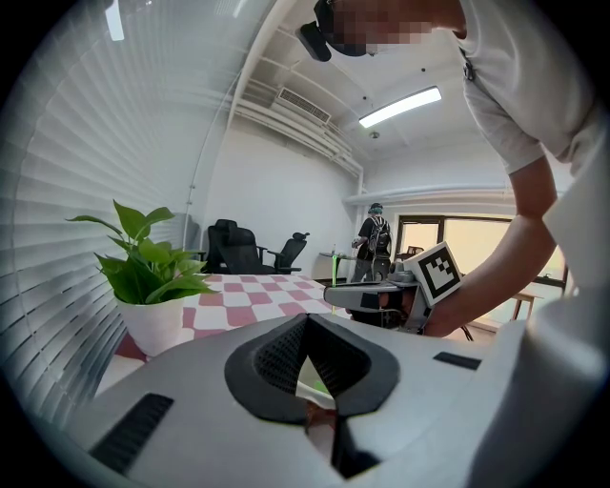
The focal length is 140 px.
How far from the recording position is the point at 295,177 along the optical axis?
251.8 centimetres

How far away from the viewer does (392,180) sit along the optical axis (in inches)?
102.82

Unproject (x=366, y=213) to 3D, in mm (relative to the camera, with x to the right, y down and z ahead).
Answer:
(1345, -710, 3095)

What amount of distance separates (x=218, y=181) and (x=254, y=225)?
862mm

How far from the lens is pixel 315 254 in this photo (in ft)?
9.65

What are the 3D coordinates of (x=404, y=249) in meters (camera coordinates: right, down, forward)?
(2.074, 0.089, 2.727)

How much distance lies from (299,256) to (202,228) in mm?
1712

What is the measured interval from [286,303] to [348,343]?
36.7cm

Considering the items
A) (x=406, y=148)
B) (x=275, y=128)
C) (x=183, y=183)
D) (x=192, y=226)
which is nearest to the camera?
(x=183, y=183)

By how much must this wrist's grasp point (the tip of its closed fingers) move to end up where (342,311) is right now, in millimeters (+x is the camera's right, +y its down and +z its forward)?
(94, 138, 278)

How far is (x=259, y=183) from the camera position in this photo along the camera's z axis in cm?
216.5

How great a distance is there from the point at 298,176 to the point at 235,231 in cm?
183.8

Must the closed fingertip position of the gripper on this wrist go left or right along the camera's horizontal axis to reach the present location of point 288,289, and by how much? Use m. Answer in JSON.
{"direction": "left", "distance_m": 0.080}

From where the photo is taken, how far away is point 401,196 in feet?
7.29

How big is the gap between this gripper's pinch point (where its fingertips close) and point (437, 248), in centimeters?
17.4

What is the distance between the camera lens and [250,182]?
2.08 m

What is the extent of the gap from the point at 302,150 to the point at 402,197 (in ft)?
6.88

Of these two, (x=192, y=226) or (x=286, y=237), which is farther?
(x=286, y=237)

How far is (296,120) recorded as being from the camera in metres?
1.81

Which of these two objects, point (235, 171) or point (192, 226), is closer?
point (192, 226)

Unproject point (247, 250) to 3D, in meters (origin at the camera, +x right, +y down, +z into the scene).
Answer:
(-0.600, 0.051, 1.376)

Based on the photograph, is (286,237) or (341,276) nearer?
(286,237)

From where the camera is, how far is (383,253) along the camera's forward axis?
184.8 cm

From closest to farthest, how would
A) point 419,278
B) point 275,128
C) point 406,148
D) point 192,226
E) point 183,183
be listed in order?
point 419,278 < point 183,183 < point 192,226 < point 275,128 < point 406,148

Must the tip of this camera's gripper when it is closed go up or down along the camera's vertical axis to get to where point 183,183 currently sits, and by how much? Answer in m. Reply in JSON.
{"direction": "up", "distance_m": 0.361}

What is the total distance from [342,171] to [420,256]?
3568 mm

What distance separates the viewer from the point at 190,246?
3.150 ft
